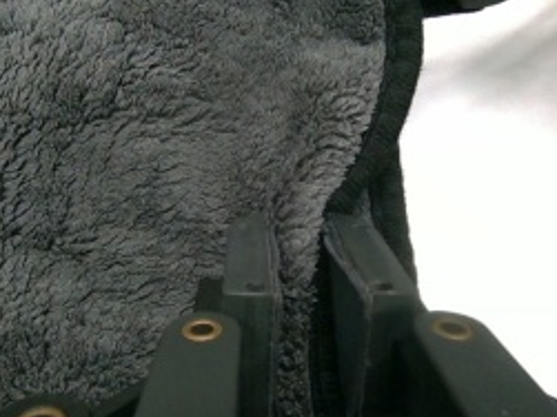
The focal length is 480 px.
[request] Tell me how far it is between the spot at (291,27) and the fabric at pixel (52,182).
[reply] approximately 67 mm
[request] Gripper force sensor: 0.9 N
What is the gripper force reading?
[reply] 0.9 N
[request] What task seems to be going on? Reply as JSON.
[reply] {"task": "grasping the edge of a fuzzy cloth"}
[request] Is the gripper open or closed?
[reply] Partly open, around the cloth
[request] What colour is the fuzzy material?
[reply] Dark grey
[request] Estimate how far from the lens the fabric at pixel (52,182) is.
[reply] approximately 98 mm
